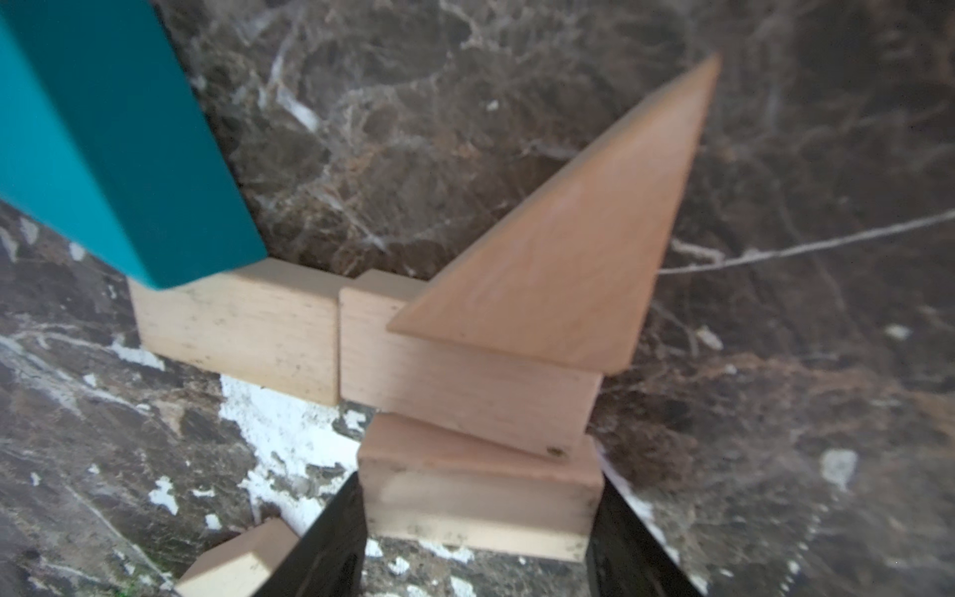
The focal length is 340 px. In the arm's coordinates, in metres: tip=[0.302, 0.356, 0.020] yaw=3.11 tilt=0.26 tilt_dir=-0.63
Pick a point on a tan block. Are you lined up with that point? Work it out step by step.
Tan block: at (481, 511)
Where the gripper would land: (476, 490)
Offset right in the image ≈ 0.003 m
Offset up in the image ≈ 0.005 m, ignoring height (the point only appears below the landing spot because of the viewpoint)
Image right, in the arm's axes = (cos(yaw), sin(yaw)) = (cos(3.11), sin(3.11)) = (-1.000, 0.032)
Image up, in the arm's axes = (-sin(yaw), cos(yaw)) = (-0.032, -1.000)
Move = offset right * image right + offset up * image up = 0.003 * (-1.000, 0.032) + 0.005 * (-0.032, -1.000) = (-0.003, -0.005) m
Goal = tip + move = (0.302, 0.356) + (-0.003, -0.005) = (0.299, 0.351) m
Length of the move = sqrt((-0.003)^2 + (-0.005)^2) = 0.006 m
Lined up (within 0.02 m)? 0.006 < 0.02, so yes
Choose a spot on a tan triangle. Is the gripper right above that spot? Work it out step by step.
Tan triangle: at (557, 248)
Where the gripper would land: (476, 490)
Offset right in the image ≈ 0.017 m
Offset up in the image ≈ 0.069 m
Image right, in the arm's axes = (cos(yaw), sin(yaw)) = (cos(3.11), sin(3.11)) = (-1.000, 0.032)
Image up, in the arm's axes = (-sin(yaw), cos(yaw)) = (-0.032, -1.000)
Move = offset right * image right + offset up * image up = 0.017 * (-1.000, 0.032) + 0.069 * (-0.032, -1.000) = (-0.019, -0.068) m
Goal = tip + move = (0.302, 0.356) + (-0.019, -0.068) = (0.283, 0.288) m
Length of the move = sqrt((-0.019)^2 + (-0.068)^2) = 0.071 m
Lined up (within 0.02 m)? 0.071 >= 0.02, so no
